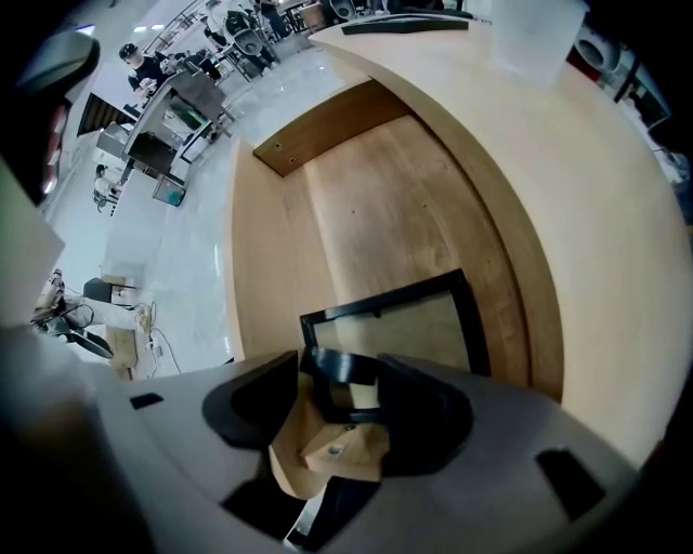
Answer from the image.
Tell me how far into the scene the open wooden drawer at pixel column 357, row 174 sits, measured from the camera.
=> 6.5 in
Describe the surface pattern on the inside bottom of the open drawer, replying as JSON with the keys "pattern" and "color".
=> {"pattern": "wood grain", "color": "light brown"}
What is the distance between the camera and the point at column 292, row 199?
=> 7.7 in
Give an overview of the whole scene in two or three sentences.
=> A gripper with dark fingers is positioned over an open, light wooden drawer that holds a rectangular item with a black frame. The drawer sits under a pale wooden top with a translucent container on it. In the background there is a large room with a shiny light floor, desks, equipment and a few people.
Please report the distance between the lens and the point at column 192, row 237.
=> 35.2 in
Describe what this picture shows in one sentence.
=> A wide-angle view from a gripper shows an open wooden drawer with a black-framed rectangular item inside, in a busy indoor workspace.
